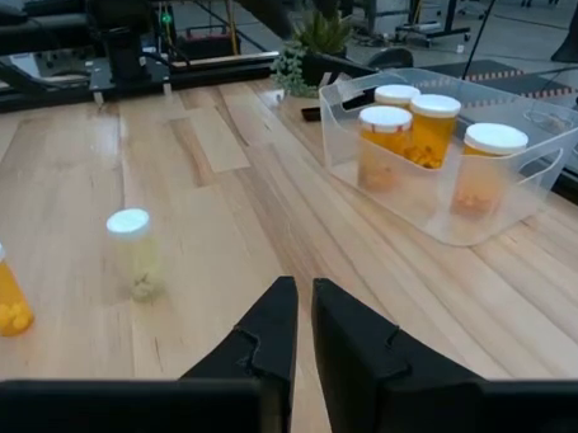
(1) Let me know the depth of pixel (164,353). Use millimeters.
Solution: 252 mm from the camera.
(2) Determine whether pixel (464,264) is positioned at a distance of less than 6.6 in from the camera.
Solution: Nope
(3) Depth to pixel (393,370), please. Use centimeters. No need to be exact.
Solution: Roughly 6 cm from the viewpoint.
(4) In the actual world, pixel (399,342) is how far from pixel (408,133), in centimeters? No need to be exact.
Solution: Close to 34 cm.
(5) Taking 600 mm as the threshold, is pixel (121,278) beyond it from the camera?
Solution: Nope
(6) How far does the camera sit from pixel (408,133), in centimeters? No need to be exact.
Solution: It's about 38 cm away.
